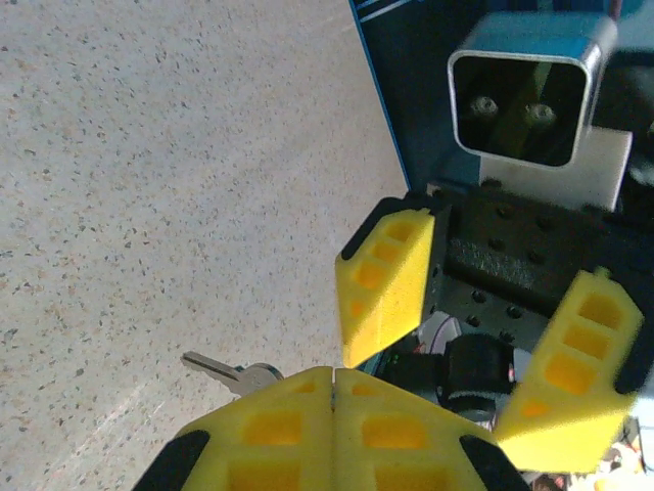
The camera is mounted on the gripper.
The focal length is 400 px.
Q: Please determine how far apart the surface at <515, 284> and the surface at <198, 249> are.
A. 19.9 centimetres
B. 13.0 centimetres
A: A
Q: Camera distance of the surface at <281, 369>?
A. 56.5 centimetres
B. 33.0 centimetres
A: B
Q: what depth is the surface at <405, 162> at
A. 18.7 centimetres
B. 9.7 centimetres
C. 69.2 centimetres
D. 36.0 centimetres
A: C
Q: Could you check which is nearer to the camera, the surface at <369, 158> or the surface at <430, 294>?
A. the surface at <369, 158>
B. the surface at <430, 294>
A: B
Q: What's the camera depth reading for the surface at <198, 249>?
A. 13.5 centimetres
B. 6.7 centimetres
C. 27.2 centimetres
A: C
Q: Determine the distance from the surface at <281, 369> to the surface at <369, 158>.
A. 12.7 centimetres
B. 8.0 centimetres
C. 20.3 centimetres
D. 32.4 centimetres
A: D
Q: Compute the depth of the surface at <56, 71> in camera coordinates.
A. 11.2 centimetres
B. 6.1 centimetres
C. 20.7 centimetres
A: C
